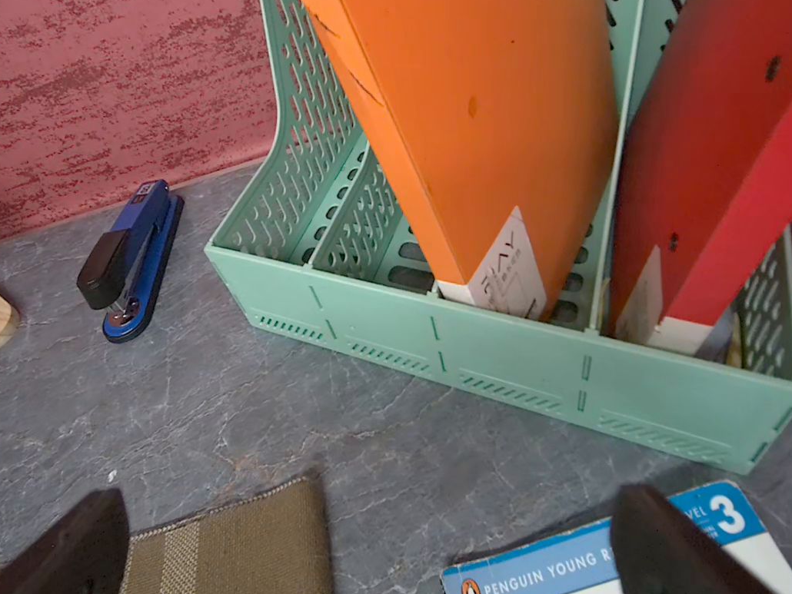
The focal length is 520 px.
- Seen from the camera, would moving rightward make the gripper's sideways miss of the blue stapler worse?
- yes
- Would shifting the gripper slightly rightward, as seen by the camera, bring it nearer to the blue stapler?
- no
